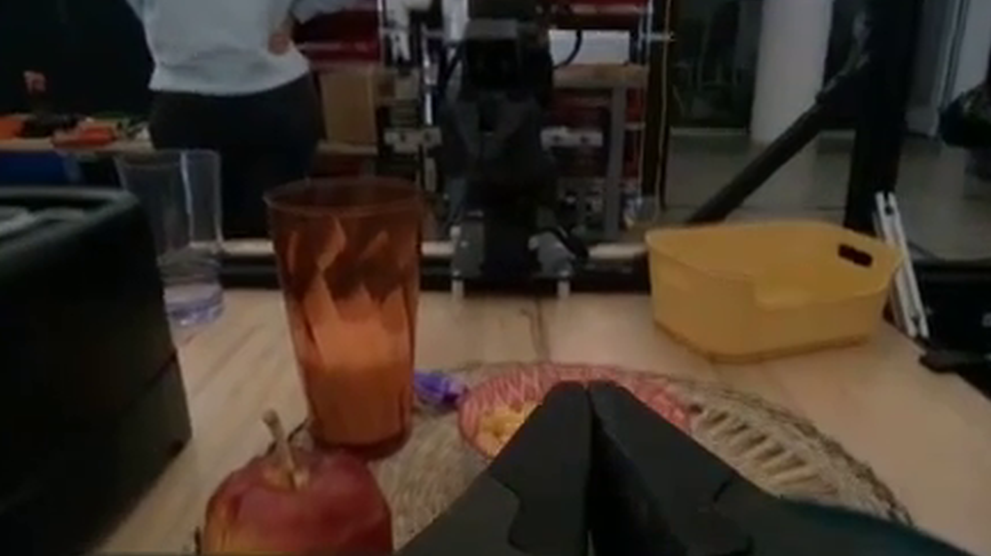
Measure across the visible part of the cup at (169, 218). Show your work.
Actual span ~ 15.0 cm
Opposite edges: (167, 151), (173, 320)
Span in pixels = sqrt((173 - 167)**2 + (320 - 151)**2) = 169 px
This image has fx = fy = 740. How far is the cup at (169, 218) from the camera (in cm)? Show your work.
Distance from the camera = focal length * actual span / span in pixels = 740 * 15.0 / 169 = 65.7 cm
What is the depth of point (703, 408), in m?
0.512
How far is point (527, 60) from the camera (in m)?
0.580
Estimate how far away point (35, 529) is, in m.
0.336
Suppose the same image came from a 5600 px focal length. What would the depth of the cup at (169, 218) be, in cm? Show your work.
Distance from the camera = focal length * actual span / span in pixels = 5600 * 15.0 / 169 = 497.0 cm
